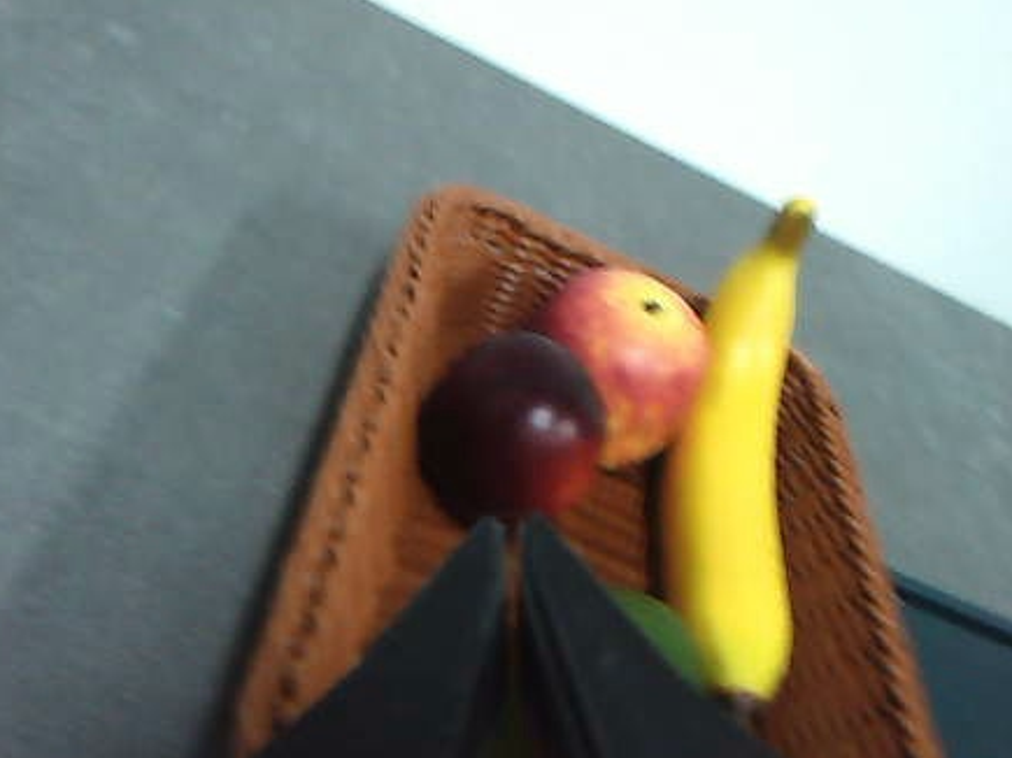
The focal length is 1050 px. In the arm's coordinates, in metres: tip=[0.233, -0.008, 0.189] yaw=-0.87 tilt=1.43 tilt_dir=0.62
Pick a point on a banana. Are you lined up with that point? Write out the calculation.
Banana: at (720, 515)
Going straight down, the gripper lands: below the picture
Offset right in the picture ≈ 0.137 m
Offset up in the picture ≈ 0.189 m
Picture right, in the arm's axes = (cos(yaw), sin(yaw)) = (cos(-0.87), sin(-0.87)) = (0.645, -0.764)
Picture up, in the arm's axes = (-sin(yaw), cos(yaw)) = (0.764, 0.645)
Move = offset right × picture right + offset up × picture up = 0.137 × (0.645, -0.764) + 0.189 × (0.764, 0.645) = (0.233, 0.017) m
Target = tip + move = (0.233, -0.008) + (0.233, 0.017) = (0.466, 0.009) m
Length of the move = √(0.233² + 0.017²) = 0.234 m
Lined up (within 0.02 m)? 0.234 ≥ 0.02, so no
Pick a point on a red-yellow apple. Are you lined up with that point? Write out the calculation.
Red-yellow apple: at (638, 338)
Going straight down, the gripper lands: below the picture
Offset right in the picture ≈ 0.092 m
Offset up in the picture ≈ 0.230 m
Picture right, in the arm's axes = (cos(yaw), sin(yaw)) = (cos(-0.87), sin(-0.87)) = (0.645, -0.764)
Picture up, in the arm's axes = (-sin(yaw), cos(yaw)) = (0.764, 0.645)
Move = offset right × picture right + offset up × picture up = 0.092 × (0.645, -0.764) + 0.230 × (0.764, 0.645) = (0.235, 0.078) m
Target = tip + move = (0.233, -0.008) + (0.235, 0.078) = (0.468, 0.070) m
Length of the move = √(0.235² + 0.078²) = 0.248 m
Lined up (within 0.02 m)? 0.248 ≥ 0.02, so no
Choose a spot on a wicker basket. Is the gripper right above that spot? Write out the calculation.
Wicker basket: at (482, 259)
Going straight down, the gripper lands: below the picture
Offset right in the picture ≈ 0.041 m
Offset up in the picture ≈ 0.292 m
Picture right, in the arm's axes = (cos(yaw), sin(yaw)) = (cos(-0.87), sin(-0.87)) = (0.645, -0.764)
Picture up, in the arm's axes = (-sin(yaw), cos(yaw)) = (0.764, 0.645)
Move = offset right × picture right + offset up × picture up = 0.041 × (0.645, -0.764) + 0.292 × (0.764, 0.645) = (0.250, 0.157) m
Target = tip + move = (0.233, -0.008) + (0.250, 0.157) = (0.483, 0.149) m
Length of the move = √(0.250² + 0.157²) = 0.295 m
Lined up (within 0.02 m)? 0.295 ≥ 0.02, so no
